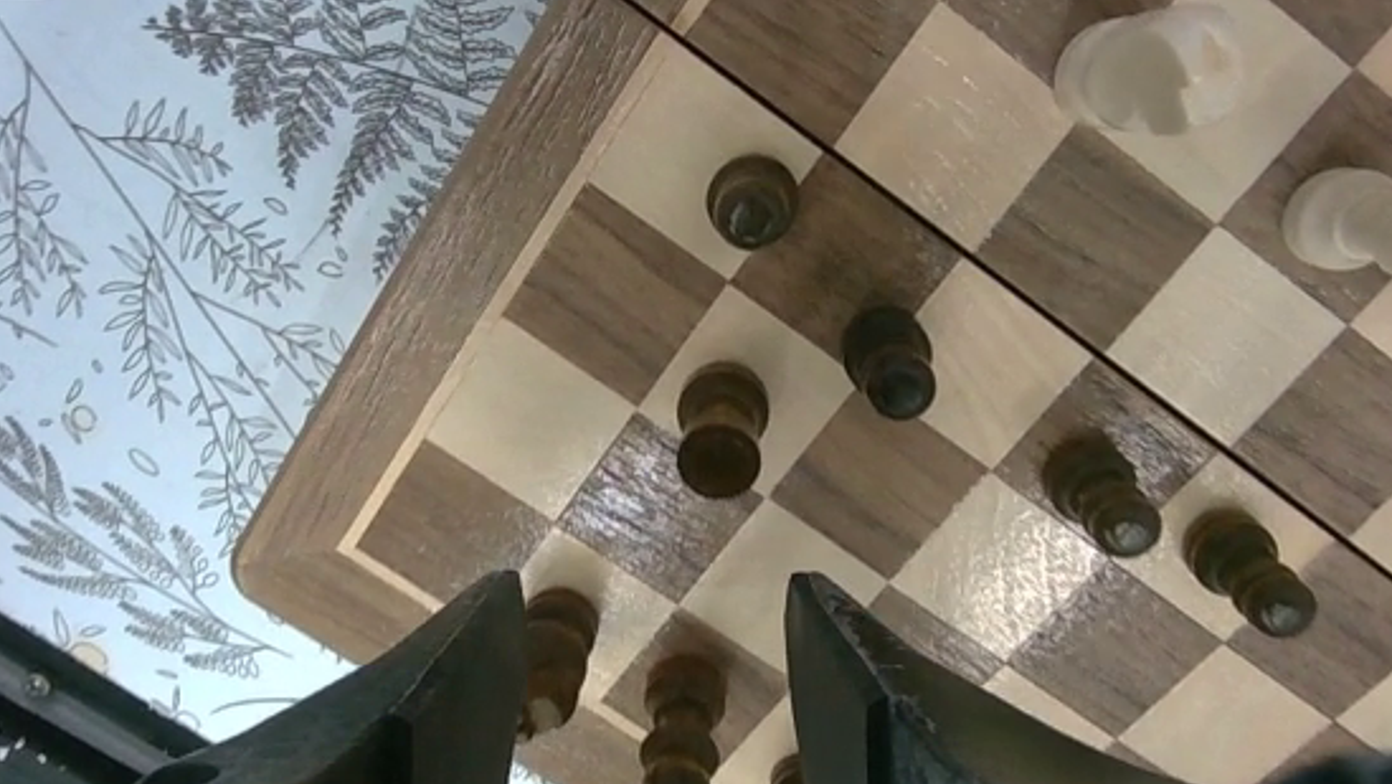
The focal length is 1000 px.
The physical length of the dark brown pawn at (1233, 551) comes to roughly 2.7 centimetres.
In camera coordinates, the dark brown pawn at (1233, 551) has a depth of 17.8 centimetres.
